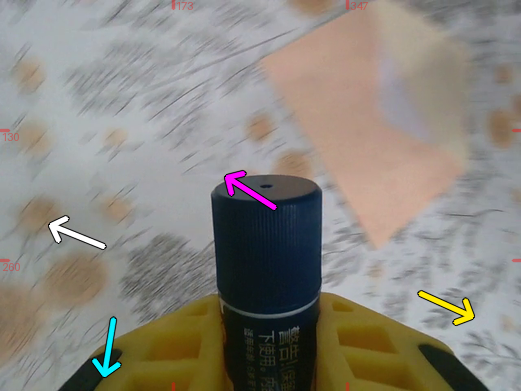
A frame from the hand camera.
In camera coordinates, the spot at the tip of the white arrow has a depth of 17.1 centimeters.
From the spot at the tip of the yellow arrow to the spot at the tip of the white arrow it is 31.7 centimeters.
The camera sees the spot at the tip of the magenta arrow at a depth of 20.5 centimeters.
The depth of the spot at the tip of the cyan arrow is 5.7 centimeters.
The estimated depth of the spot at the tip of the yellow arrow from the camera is 26.5 centimeters.
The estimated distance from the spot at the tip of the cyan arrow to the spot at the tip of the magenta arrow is 15.5 centimeters.
